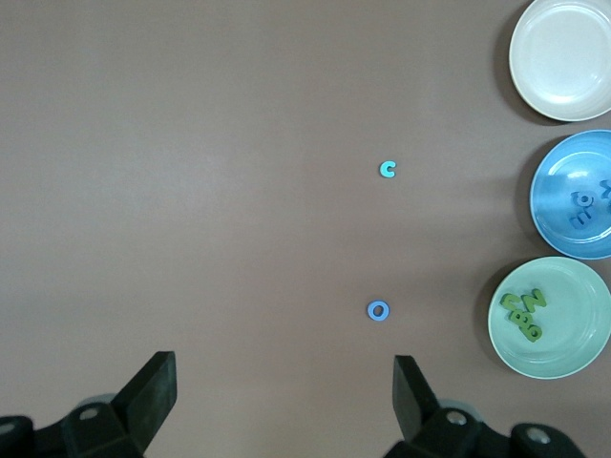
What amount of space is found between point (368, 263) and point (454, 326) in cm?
17.7

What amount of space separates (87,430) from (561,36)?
72.7cm

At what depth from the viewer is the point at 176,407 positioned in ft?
2.009

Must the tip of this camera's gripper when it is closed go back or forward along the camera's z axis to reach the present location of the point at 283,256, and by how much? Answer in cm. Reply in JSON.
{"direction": "forward", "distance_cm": 42.5}

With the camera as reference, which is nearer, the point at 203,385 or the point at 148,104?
the point at 148,104

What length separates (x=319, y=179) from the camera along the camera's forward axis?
0.578 m

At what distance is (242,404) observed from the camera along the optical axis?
612mm

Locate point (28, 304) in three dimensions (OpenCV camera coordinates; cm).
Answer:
(-45.3, 11.6, 59.3)

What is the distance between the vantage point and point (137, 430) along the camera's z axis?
0.118 m

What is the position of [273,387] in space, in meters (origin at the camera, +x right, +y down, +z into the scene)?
(-0.058, 0.256, 0.610)

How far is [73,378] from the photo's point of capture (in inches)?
23.83

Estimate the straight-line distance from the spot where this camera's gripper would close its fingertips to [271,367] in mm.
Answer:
473

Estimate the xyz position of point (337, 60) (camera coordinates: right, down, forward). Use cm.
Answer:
(4.4, -26.3, 56.1)

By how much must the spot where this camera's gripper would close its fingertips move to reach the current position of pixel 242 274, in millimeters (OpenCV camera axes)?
(-96, 4, 427)

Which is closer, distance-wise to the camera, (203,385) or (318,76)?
(318,76)

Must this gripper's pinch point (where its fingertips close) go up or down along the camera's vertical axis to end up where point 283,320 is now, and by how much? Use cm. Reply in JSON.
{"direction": "down", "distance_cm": 7.9}

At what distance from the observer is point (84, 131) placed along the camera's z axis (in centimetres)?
56.8

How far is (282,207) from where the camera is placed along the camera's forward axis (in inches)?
22.89

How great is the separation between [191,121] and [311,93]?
19.0 cm

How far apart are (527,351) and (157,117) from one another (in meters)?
0.698

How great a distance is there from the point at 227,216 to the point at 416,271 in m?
0.313

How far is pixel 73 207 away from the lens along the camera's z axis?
1.899ft

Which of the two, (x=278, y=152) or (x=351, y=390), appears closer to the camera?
(x=278, y=152)

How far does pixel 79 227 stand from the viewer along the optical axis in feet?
1.909

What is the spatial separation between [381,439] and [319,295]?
27.1 centimetres
